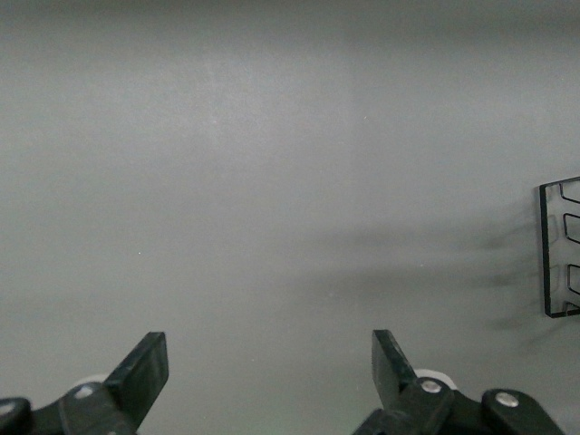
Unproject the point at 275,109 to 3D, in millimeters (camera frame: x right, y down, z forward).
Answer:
(-27, -171, 536)

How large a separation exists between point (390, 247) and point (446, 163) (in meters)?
0.158

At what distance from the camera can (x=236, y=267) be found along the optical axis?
0.583 meters

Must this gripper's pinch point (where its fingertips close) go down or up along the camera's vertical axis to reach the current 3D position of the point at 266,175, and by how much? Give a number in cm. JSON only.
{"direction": "up", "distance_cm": 13.5}

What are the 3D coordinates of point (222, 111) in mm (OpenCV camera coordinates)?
(-108, -168, 538)

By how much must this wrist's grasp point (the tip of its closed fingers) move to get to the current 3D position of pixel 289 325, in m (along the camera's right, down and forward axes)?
(0.005, 0.116, 0.436)

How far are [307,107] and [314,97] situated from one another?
1.8 cm

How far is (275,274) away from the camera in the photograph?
0.583m

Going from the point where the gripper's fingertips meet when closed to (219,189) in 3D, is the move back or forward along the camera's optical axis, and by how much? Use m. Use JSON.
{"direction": "forward", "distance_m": 0.396}

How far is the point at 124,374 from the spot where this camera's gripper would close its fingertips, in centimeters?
6.7

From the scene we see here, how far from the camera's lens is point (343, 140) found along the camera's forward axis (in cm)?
54.2

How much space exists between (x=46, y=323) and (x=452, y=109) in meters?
0.761

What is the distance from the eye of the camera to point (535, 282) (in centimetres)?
57.8

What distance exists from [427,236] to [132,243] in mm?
482

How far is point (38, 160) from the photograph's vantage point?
0.556 meters

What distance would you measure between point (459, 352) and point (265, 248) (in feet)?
1.249

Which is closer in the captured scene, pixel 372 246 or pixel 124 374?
pixel 124 374

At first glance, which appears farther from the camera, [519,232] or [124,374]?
[519,232]

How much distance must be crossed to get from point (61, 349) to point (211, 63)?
1.808 feet

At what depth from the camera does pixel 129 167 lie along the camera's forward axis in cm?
55.6

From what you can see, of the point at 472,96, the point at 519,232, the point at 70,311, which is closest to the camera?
the point at 472,96

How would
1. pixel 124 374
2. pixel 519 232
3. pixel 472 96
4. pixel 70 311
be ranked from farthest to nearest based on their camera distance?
pixel 70 311
pixel 519 232
pixel 472 96
pixel 124 374

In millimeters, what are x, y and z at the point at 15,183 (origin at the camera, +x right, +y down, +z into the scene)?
(-449, -61, 564)

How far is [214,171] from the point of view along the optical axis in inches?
21.84

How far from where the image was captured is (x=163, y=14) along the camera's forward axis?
1.686 ft

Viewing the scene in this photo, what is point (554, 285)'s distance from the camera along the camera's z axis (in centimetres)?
57.7
